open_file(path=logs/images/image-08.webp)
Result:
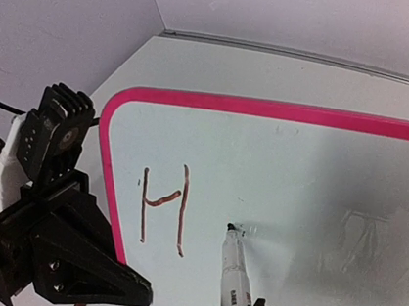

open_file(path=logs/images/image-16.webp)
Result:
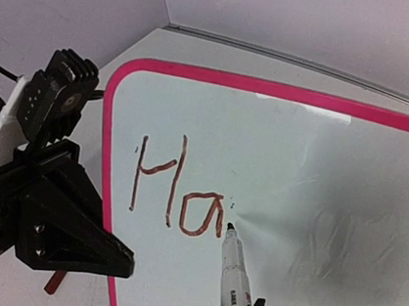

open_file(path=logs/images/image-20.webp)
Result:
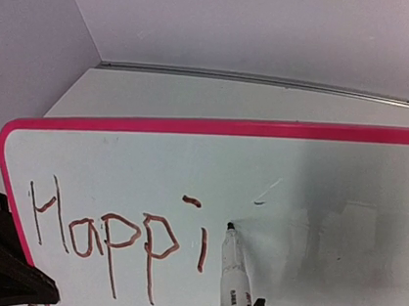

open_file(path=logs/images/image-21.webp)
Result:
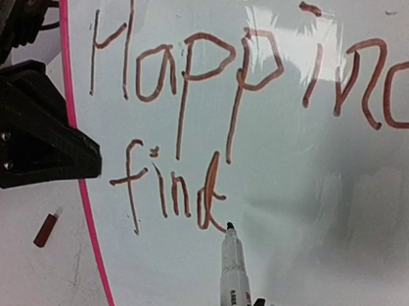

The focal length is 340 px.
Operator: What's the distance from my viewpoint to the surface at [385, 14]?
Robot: About 10.3 cm
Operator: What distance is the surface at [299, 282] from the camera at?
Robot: About 16.4 cm
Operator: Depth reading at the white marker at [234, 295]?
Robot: About 9.4 cm
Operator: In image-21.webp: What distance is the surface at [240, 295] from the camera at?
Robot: About 9.4 cm
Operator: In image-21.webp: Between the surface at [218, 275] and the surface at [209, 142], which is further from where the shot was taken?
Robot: The surface at [218, 275]
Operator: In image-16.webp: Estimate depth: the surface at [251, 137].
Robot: About 14.2 cm
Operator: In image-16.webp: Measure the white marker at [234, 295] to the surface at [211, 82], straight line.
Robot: About 8.8 cm
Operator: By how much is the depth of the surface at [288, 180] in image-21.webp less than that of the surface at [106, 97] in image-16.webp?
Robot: 2.5 cm
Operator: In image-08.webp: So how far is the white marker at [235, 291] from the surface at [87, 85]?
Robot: About 64.4 cm
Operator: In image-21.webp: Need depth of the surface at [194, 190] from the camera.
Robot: About 17.0 cm
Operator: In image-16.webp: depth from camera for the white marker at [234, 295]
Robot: About 9.5 cm
